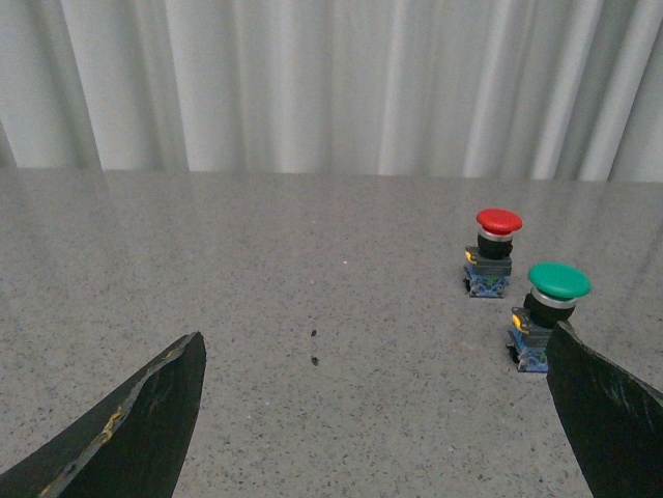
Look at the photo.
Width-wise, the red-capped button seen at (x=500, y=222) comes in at 0.04 m.
